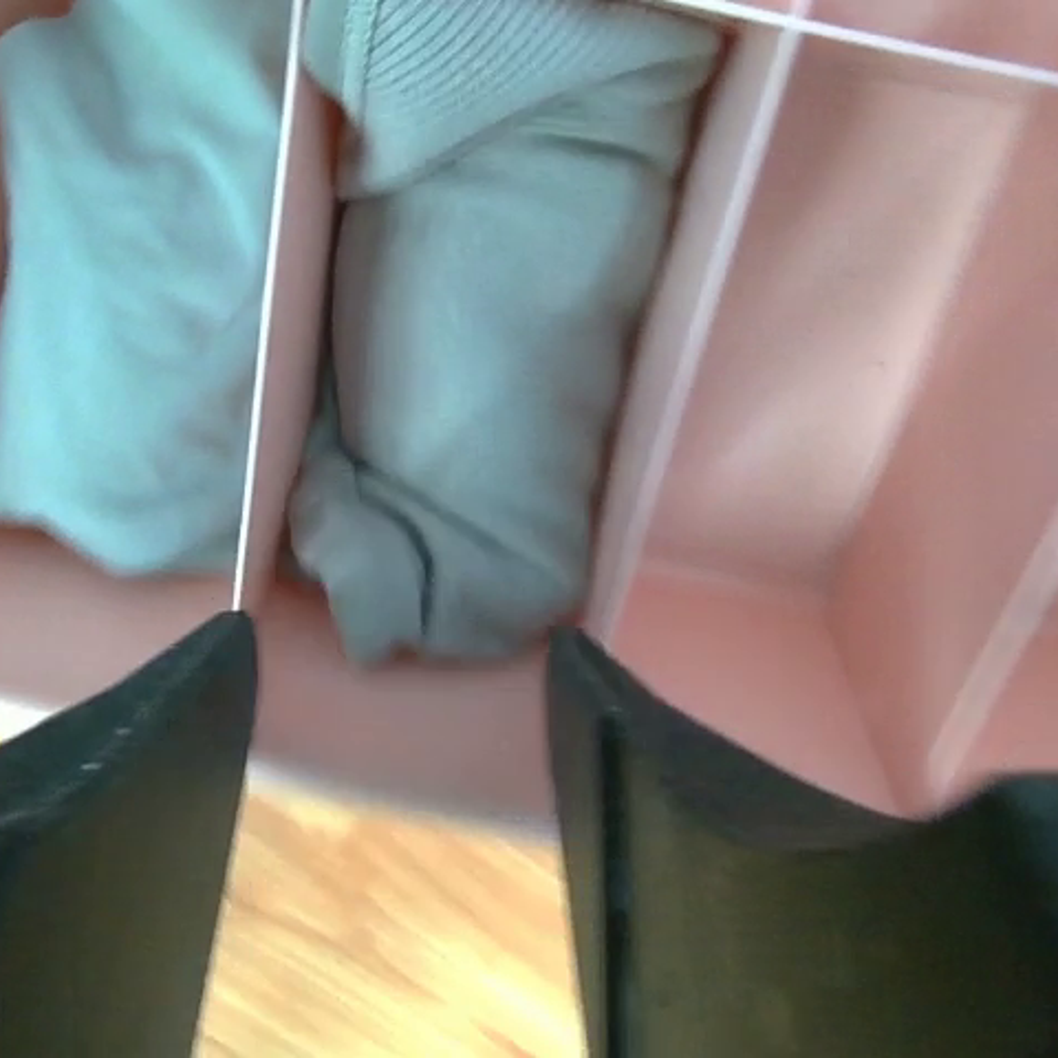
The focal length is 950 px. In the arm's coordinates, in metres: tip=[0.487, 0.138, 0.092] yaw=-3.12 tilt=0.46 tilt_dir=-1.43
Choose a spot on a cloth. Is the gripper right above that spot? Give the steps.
Cloth: at (135, 82)
Going straight down, the gripper lands at: (404, 596)
Offset right in the picture ≈ -0.040 m
Offset up in the picture ≈ 0.081 m
Picture right, in the arm's axes = (cos(yaw), sin(yaw)) = (cos(-3.12), sin(-3.12)) = (-1.000, -0.022)
Picture up, in the arm's axes = (-sin(yaw), cos(yaw)) = (0.022, -1.000)
Move = offset right × picture right + offset up × picture up = -0.040 × (-1.000, -0.022) + 0.081 × (0.022, -1.000) = (0.042, -0.080) m
Target = tip + move = (0.487, 0.138) + (0.042, -0.080) = (0.529, 0.058) m
Length of the move = √(0.042² + (-0.080)²) = 0.090 m
Lined up (within 0.02 m)? 0.090 ≥ 0.02, so no
